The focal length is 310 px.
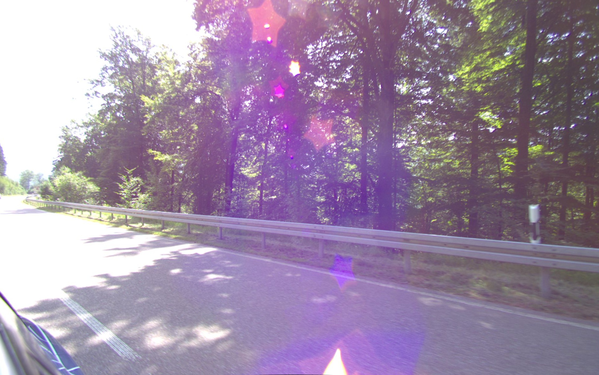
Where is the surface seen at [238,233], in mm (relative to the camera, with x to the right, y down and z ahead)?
(-2077, 1679, 11462)

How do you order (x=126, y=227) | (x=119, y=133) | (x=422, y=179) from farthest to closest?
(x=119, y=133), (x=422, y=179), (x=126, y=227)

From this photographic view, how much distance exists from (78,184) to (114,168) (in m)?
13.3

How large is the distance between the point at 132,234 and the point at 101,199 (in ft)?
138

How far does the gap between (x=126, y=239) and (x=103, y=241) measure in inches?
25.9

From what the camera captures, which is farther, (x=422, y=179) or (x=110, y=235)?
(x=422, y=179)

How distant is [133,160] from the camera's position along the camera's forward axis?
51077 millimetres

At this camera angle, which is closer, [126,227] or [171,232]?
[171,232]

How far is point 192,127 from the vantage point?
28.8 m

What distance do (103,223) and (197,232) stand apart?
22.8ft

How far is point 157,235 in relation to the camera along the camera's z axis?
1113cm

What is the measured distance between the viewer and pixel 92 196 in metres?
47.1

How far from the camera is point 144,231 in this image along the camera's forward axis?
39.5 feet

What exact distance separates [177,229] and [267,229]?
6.25 m

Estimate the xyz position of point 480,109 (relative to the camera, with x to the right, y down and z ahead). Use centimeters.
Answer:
(933, -375, 1564)

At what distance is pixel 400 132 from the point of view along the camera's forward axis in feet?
36.8

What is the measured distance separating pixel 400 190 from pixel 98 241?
64.8 feet

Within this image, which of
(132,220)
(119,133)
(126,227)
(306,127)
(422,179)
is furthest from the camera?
(119,133)

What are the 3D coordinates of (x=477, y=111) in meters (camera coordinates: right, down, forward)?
(9.69, -3.87, 16.51)

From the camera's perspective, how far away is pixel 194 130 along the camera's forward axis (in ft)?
102

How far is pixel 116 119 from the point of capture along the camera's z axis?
167ft

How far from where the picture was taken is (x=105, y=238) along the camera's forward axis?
1040 cm
